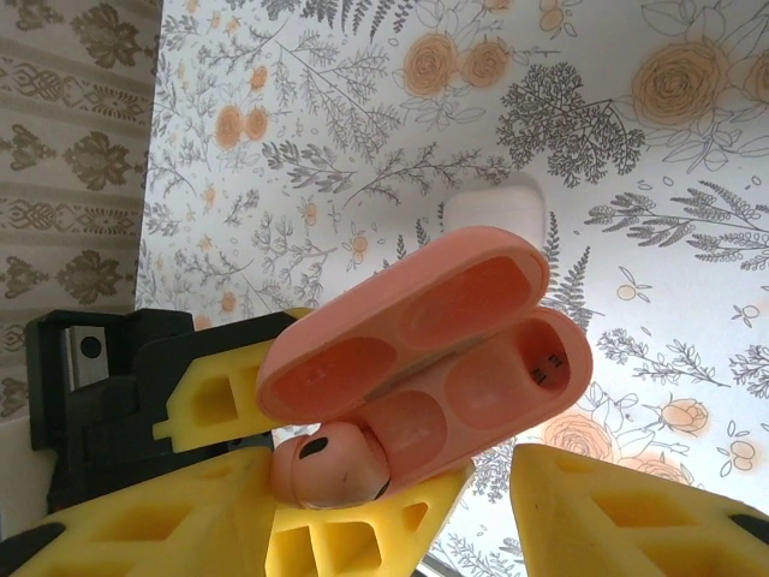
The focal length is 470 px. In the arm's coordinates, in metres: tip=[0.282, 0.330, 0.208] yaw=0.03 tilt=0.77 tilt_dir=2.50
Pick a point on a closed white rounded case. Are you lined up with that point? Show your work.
Closed white rounded case: at (493, 207)
Where the gripper would land if lowered vertically: (394, 467)
Offset right in the picture ≈ -0.057 m, after correcting for the viewing angle (in raw pixels, the point is right of the landing spot)
Offset up in the picture ≈ 0.083 m
Picture right, in the arm's axes = (cos(yaw), sin(yaw)) = (cos(0.03), sin(0.03)) = (1.000, 0.030)
Picture up, in the arm's axes = (-sin(yaw), cos(yaw)) = (-0.030, 1.000)
Move = offset right · picture right + offset up · picture up = -0.057 · (1.000, 0.030) + 0.083 · (-0.030, 1.000) = (-0.059, 0.081) m
New position = tip + move = (0.282, 0.330) + (-0.059, 0.081) = (0.223, 0.411) m
Distance to move = √((-0.059)² + 0.081²) = 0.100 m
Lined up (within 0.02 m)? 0.100 ≥ 0.02, so no
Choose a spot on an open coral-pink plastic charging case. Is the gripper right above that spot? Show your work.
Open coral-pink plastic charging case: at (481, 349)
Where the gripper would land if lowered vertically: (394, 467)
Offset right in the picture ≈ 0.015 m
Offset up in the picture ≈ 0.024 m
Picture right, in the arm's axes = (cos(yaw), sin(yaw)) = (cos(0.03), sin(0.03)) = (1.000, 0.030)
Picture up, in the arm's axes = (-sin(yaw), cos(yaw)) = (-0.030, 1.000)
Move = offset right · picture right + offset up · picture up = 0.015 · (1.000, 0.030) + 0.024 · (-0.030, 1.000) = (0.014, 0.024) m
New position = tip + move = (0.282, 0.330) + (0.014, 0.024) = (0.296, 0.354) m
Distance to move = √(0.014² + 0.024²) = 0.028 m
Lined up (within 0.02 m)? 0.028 ≥ 0.02, so no
